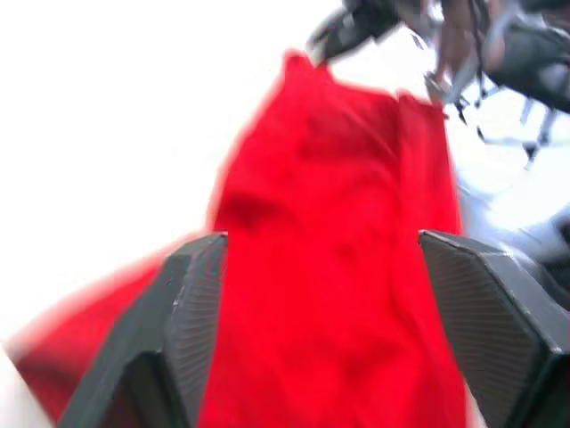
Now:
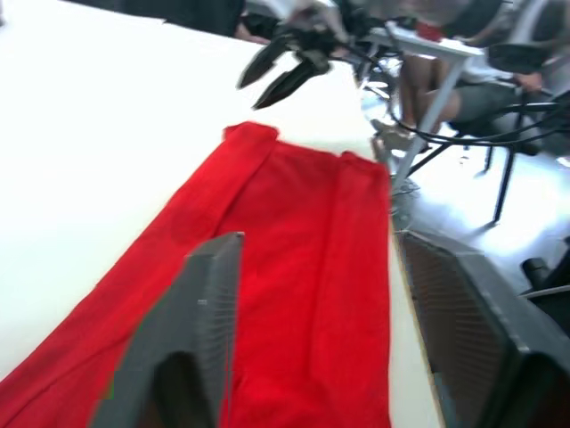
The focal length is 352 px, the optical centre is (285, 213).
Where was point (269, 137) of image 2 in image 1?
[322, 77]
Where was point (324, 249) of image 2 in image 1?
[388, 188]
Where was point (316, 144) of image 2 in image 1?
[371, 83]
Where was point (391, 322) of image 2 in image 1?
hidden
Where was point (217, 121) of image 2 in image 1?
[268, 55]
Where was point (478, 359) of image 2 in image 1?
on the gripper
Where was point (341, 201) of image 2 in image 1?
[401, 142]
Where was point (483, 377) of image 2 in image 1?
on the gripper
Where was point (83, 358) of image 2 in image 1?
hidden
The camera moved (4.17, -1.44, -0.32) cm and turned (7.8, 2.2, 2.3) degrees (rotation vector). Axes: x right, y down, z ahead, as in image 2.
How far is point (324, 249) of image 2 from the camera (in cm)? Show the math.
Match in image 1: (388, 188)
Lens distortion: small
Corrected for the turn = (388, 188) rotated by (-7.8, -2.2, -2.3) degrees = (373, 232)
Disparity in x = 373 - 324 = 49 px
Pixels from centre = 373 - 285 = 88 px
Depth = (focal length * move right - pixels from centre * move ahead) / disparity = (352 * 4.17 - 88 * (-0.32)) / 49 = (1467.84 - (-28.16)) / 49 = 1496 / 49 = 30.5 cm
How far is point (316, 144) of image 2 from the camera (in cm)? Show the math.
Match in image 1: (371, 83)
Lens distortion: small
Corrected for the turn = (371, 83) rotated by (-7.8, -2.2, -2.3) degrees = (350, 133)
Disparity in x = 350 - 316 = 34 px
Pixels from centre = 350 - 285 = 65 px
Depth = (focal length * move right - pixels from centre * move ahead) / disparity = (352 * 4.17 - 65 * (-0.32)) / 34 = (1467.84 - (-20.8)) / 34 = 1488.64 / 34 = 43.8 cm
